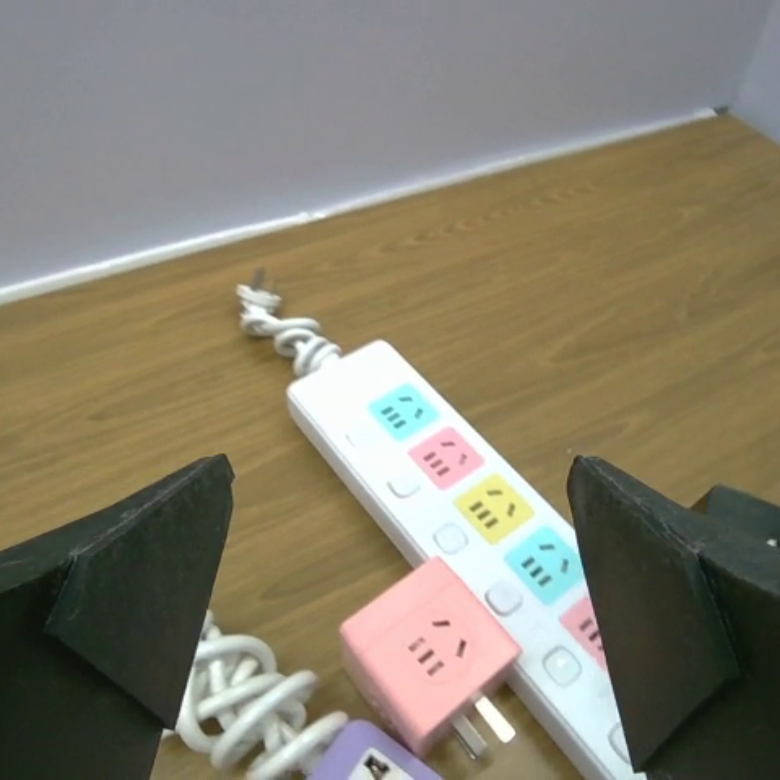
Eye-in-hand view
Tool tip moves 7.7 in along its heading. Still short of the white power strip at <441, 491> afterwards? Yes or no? no
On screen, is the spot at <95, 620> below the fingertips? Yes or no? yes
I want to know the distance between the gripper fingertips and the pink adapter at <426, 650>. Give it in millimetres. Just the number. 154
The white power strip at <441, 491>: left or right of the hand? right
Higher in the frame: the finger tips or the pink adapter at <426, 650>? the finger tips
